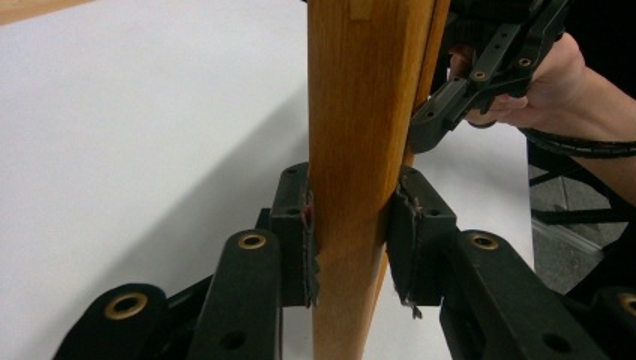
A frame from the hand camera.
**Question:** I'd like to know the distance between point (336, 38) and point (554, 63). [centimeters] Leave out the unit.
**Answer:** 22.0

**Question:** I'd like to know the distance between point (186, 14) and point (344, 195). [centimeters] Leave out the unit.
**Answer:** 39.8

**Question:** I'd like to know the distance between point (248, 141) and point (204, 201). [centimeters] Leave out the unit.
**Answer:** 7.1

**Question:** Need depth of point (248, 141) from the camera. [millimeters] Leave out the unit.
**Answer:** 275

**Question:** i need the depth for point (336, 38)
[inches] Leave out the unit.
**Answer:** 2.5

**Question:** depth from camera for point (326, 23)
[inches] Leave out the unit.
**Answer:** 2.5

